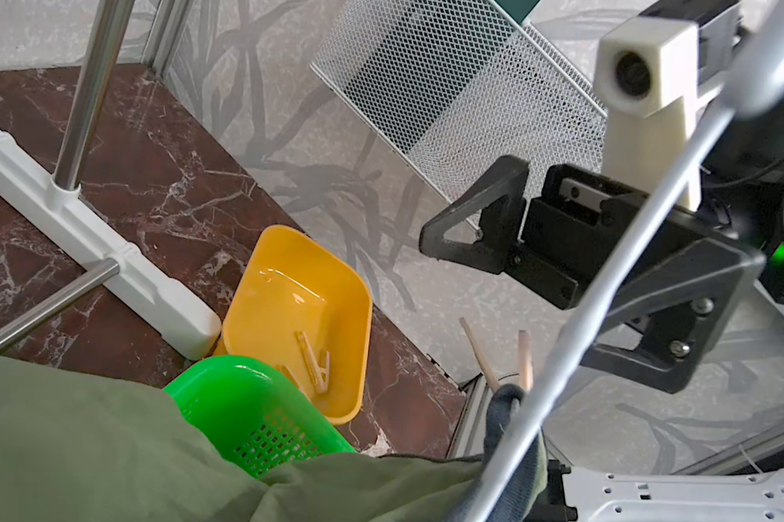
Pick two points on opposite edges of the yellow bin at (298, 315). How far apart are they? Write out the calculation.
Actual size ~ 17.9 cm
Edge pixels: (240, 282), (366, 358)
Apparent size = sqrt((366 - 240)**2 + (358 - 282)**2) = 147 px
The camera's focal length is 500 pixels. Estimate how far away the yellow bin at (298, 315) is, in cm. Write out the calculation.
Depth = focal length * actual size / apparent size = 500 * 17.9 / 147 = 60.9 cm
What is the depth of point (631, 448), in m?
0.761
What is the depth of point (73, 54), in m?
0.698
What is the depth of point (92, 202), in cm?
55.7
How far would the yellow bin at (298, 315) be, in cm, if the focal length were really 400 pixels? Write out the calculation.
Depth = focal length * actual size / apparent size = 400 * 17.9 / 147 = 48.7 cm
